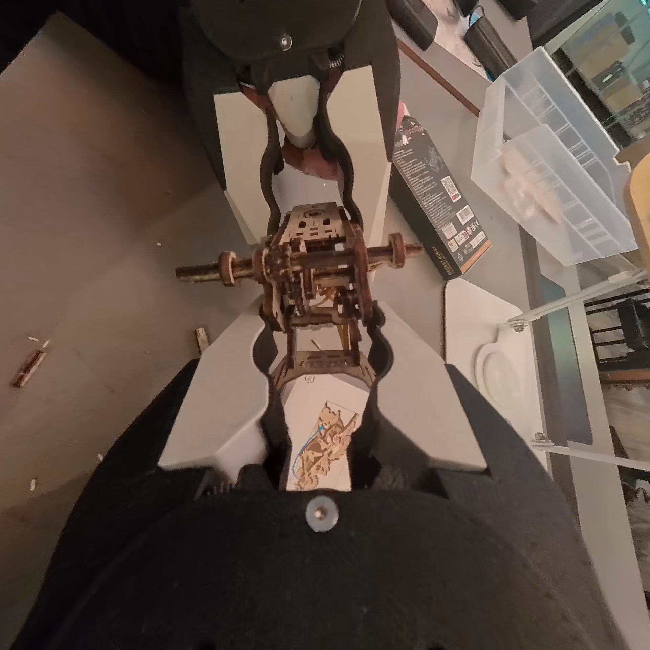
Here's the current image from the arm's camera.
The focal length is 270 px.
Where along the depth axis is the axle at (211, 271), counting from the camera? Around 10.8 centimetres.
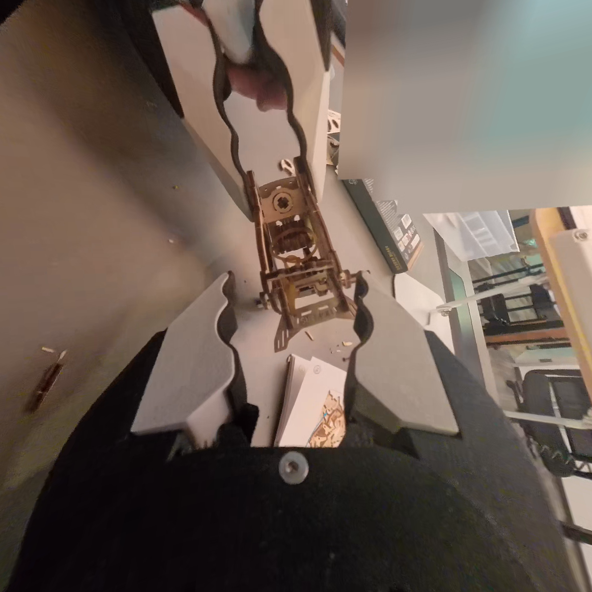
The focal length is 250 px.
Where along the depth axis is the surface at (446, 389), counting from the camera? Around 6.9 centimetres.
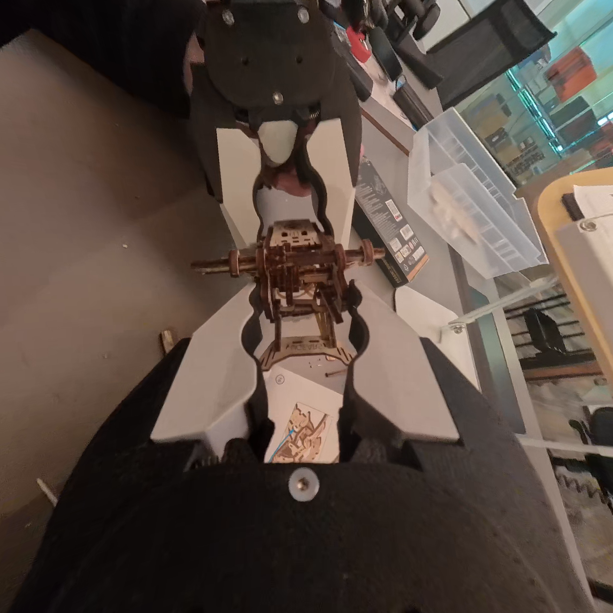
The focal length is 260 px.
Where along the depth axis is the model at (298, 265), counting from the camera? Around 12.6 centimetres.
